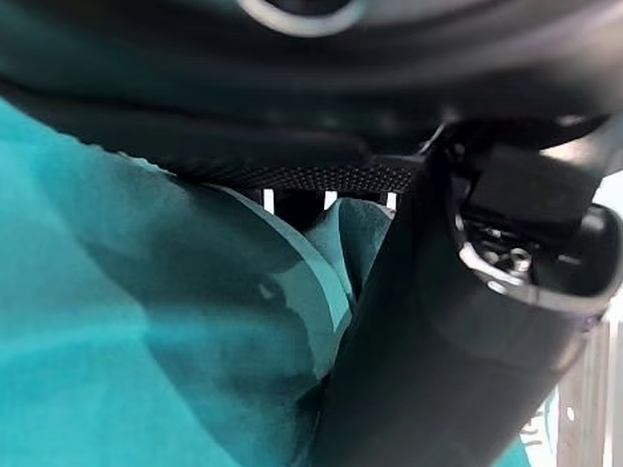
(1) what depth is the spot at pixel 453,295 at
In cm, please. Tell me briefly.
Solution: The range from the camera to the spot at pixel 453,295 is 6.5 cm.
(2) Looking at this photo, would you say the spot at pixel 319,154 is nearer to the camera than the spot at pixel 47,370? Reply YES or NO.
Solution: YES
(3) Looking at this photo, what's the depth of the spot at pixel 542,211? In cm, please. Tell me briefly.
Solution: The range from the camera to the spot at pixel 542,211 is 6.2 cm.
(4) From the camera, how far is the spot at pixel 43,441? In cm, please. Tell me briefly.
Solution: The estimated depth of the spot at pixel 43,441 from the camera is 8.4 cm.
